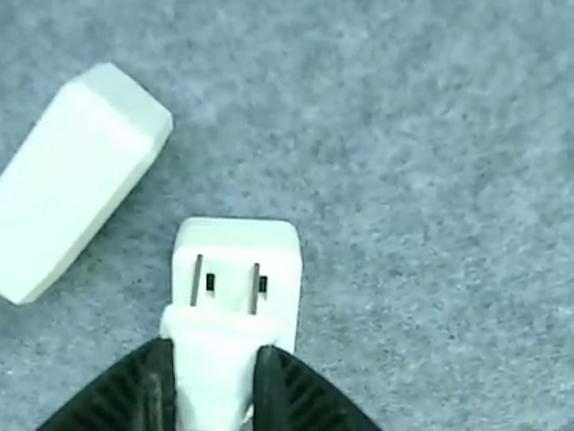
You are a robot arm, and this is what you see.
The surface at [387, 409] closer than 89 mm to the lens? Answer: Nope
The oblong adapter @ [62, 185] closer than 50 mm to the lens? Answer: Nope
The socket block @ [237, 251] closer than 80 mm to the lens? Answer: Nope
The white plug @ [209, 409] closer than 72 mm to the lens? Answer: Nope
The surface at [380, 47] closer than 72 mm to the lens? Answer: Nope
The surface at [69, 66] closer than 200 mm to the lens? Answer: Yep
